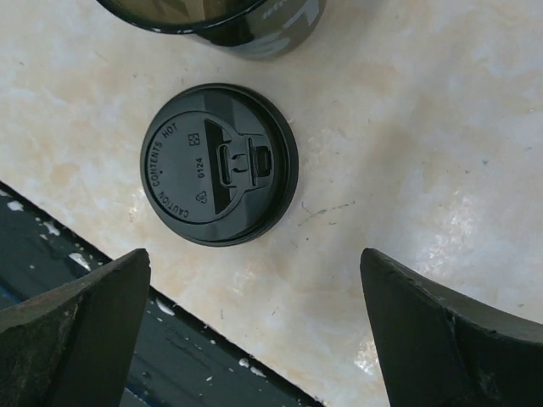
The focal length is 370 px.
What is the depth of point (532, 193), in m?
0.170
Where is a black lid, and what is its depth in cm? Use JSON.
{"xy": [218, 157], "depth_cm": 19.1}
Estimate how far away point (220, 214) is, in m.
0.194
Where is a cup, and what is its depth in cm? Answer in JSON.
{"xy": [258, 29], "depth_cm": 12.4}
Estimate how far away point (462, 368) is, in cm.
7.6
